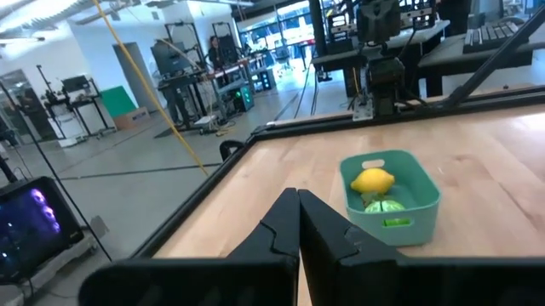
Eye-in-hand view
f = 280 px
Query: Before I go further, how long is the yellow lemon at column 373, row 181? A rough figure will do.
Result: 6cm
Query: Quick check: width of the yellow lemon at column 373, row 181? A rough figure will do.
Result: 3cm
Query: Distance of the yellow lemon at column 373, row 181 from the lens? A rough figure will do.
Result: 40cm
